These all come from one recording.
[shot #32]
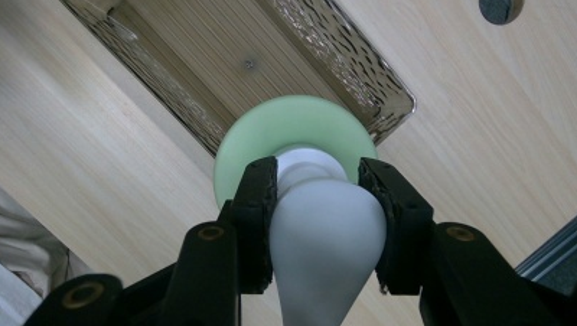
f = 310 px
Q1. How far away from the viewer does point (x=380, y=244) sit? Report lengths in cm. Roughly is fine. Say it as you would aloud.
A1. Eight centimetres

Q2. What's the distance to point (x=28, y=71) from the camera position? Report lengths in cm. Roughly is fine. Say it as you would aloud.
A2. Thirty-one centimetres

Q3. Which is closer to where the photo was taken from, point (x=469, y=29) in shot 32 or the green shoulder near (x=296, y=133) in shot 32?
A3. The green shoulder near (x=296, y=133) in shot 32

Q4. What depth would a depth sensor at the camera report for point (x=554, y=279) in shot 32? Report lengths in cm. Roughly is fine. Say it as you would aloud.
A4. One hundred four centimetres

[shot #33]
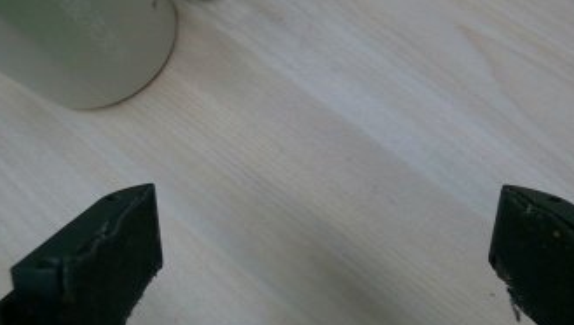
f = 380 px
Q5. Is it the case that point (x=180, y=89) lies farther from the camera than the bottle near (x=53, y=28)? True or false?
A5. True

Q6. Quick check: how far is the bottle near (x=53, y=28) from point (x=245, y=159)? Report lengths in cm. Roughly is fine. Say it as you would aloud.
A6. Eight centimetres

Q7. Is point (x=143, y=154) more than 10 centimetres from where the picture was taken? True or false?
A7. True

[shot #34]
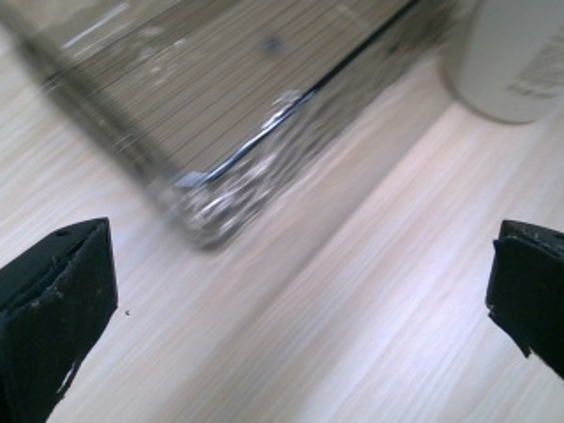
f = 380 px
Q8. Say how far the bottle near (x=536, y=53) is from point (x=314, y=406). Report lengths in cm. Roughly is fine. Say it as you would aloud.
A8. Twenty-one centimetres

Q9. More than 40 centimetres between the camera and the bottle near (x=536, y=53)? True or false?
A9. False

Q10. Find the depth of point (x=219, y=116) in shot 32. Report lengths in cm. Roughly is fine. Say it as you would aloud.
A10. Thirty-two centimetres

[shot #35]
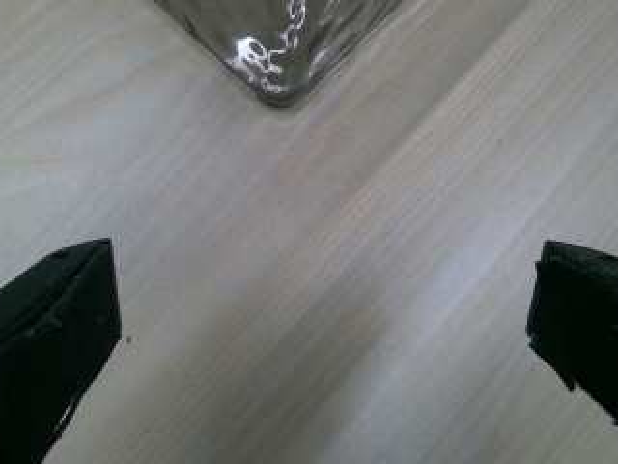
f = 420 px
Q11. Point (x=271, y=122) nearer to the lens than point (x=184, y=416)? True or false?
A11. False

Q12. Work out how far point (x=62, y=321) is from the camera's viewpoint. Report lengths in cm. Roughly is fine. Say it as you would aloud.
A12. Seven centimetres

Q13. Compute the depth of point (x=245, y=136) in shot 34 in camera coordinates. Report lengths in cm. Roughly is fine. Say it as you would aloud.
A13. Twenty-two centimetres

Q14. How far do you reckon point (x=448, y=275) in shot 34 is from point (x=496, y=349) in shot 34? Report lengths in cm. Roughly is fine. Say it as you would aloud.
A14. Four centimetres

